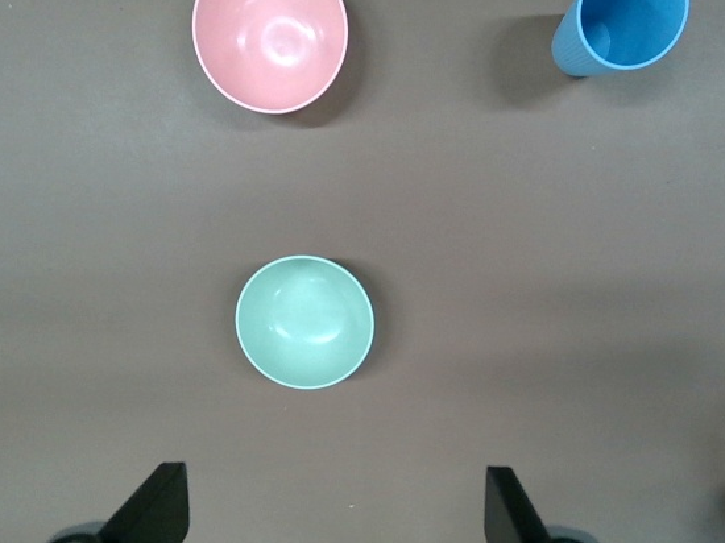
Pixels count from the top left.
1. How much farther forward along the approach axis is the round matte pink bowl located at (x=270, y=32) than the fingertips?
approximately 0.347 m
2. How far away is the green bowl located at (x=306, y=319) from the hand's fingertips?
approximately 0.382 m
3. Given the wrist camera frame, should the end effector be moved up or down to point directly at the round matte pink bowl located at (x=270, y=32)?
up
4. For the round matte pink bowl located at (x=270, y=32), what's the left/right correction for the gripper?
left by 0.084 m
